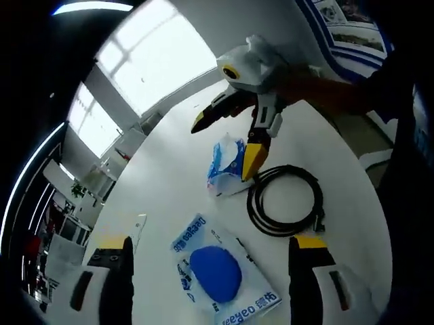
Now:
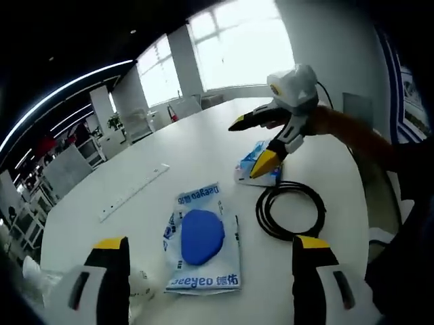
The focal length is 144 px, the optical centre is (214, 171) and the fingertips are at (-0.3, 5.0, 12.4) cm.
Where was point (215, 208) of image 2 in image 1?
[212, 239]
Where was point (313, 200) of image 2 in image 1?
[300, 176]
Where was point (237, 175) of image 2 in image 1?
[212, 193]
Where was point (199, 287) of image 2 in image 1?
[246, 318]
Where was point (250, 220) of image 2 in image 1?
[251, 232]
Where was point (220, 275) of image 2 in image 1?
[256, 298]
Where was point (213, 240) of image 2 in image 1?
[230, 271]
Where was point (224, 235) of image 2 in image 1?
[237, 262]
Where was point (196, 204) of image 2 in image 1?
[193, 244]
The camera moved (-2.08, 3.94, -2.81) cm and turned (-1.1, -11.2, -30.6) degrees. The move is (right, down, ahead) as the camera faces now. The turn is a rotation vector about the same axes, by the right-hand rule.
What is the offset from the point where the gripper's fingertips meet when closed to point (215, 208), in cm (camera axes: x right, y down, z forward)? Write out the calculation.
In image 1: (212, 239)
Lens distortion: too large to triangulate
Depth ≈ 26.1 cm
Right of the camera = (x - centre x) * depth / focal length = (215 - 214) * 26.1 / 144 = 0.2 cm
Down from the camera = (y - centre y) * depth / focal length = (208 - 171) * 26.1 / 144 = 6.7 cm
From the fingertips = (right, down, depth) - fingertips = (0.2, 6.7, 26.1) - (-0.3, 5.0, 12.4) = (0.5, 1.7, 13.7) cm
If I closed now, would that point be between the fingertips? no
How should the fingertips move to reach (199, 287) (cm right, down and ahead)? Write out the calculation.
In image 1: (246, 318)
Lens distortion: too large to triangulate
Depth ≈ 13.6 cm
Right of the camera ≈ -1.8 cm
Down from the camera ≈ 14.5 cm
From the fingertips = (right, down, depth) - fingertips = (-1.8, 14.5, 13.6) - (-0.3, 5.0, 12.4) = (-1.5, 9.5, 1.2) cm
If I closed now, would that point be between the fingertips? no
